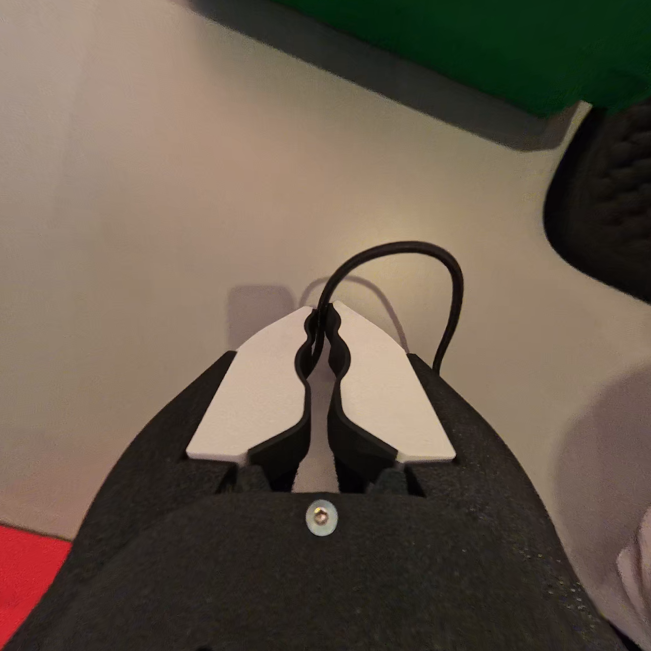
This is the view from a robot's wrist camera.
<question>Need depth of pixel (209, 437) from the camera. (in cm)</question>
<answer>Pixel (209, 437) sits about 6.7 centimetres away.</answer>
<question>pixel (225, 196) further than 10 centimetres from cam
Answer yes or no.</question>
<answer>yes</answer>
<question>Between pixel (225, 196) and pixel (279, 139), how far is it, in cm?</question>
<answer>It comes to 5.3 centimetres.</answer>
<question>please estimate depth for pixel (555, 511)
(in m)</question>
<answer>About 0.225 metres from the camera.</answer>
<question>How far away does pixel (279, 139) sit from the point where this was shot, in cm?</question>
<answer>Around 18.6 centimetres.</answer>
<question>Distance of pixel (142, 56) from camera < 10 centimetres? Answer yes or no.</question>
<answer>no</answer>
